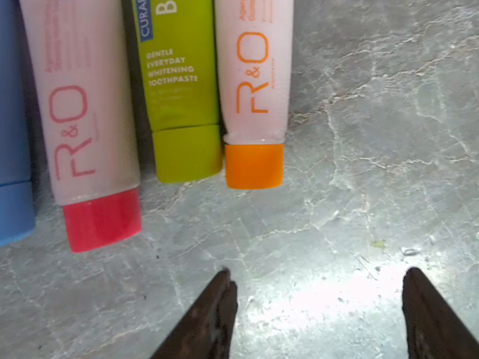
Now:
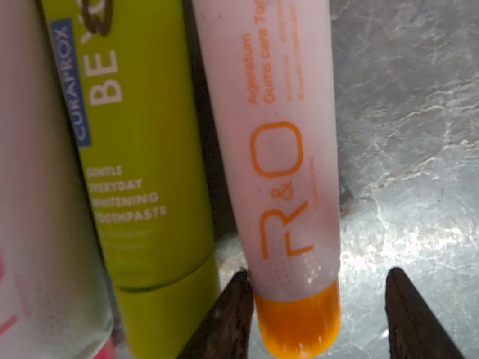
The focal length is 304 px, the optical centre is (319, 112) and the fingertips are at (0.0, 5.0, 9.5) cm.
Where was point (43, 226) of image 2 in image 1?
[114, 87]
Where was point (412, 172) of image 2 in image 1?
[351, 94]
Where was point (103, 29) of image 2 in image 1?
out of view
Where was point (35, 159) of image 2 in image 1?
[114, 47]
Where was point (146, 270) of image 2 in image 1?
[181, 114]
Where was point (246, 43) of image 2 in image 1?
out of view
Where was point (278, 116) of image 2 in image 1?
[256, 29]
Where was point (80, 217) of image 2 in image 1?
[128, 95]
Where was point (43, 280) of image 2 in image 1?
[111, 119]
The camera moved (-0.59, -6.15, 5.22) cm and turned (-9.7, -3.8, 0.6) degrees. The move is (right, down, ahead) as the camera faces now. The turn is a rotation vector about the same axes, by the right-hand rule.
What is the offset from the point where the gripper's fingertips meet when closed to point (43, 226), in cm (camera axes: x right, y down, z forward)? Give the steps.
Match in image 1: (114, 87)
Lens distortion: small
Corrected for the turn = (114, 87) rotated by (9.7, 3.8, -0.6) degrees = (137, 38)
Shift in y = 38 − 226 = -188 px
Pixels from centre = 38 − 112 = -74 px
Depth = (focal length × move down − pixels from centre × move ahead) / shift = (304 × (-6.15) − (-74) × 5.22) / (-188) = (-1869.6 − (-386.28)) / (-188) = -1483.32 / (-188) = 7.9 cm
Right of the camera ≈ -7.2 cm
Down from the camera ≈ 2.8 cm
From the fingertips = (right, down, depth) − fingertips = (-7.2, 2.8, 7.9) − (0.0, 5.0, 9.5) = (-7.2, -2.2, -1.6) cm
Between the fingers? no
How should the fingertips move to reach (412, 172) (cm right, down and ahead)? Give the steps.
Match in image 1: (351, 94)
Lens distortion: small
Corrected for the turn = (351, 94) rotated by (9.7, 3.8, -0.6) degrees = (372, 40)
Shift in y = 40 − 172 = -132 px
Pixels from centre = 40 − 112 = -72 px
Depth = (focal length × move down − pixels from centre × move ahead) / shift = (304 × (-6.15) − (-72) × 5.22) / (-132) = (-1869.6 − (-375.84)) / (-132) = -1493.76 / (-132) = 11.3 cm
Right of the camera = (x − centre x) × depth / focal length = (412 − 319) × 11.3 / 304 = 3.5 cm
Down from the camera = (y − centre y) × depth / focal length = (172 − 112) × 11.3 / 304 = 2.2 cm
From the fingertips = (right, down, depth) − fingertips = (3.5, 2.2, 11.3) − (0.0, 5.0, 9.5) = (3.5, -2.8, 1.8) cm
Between the fingers? no
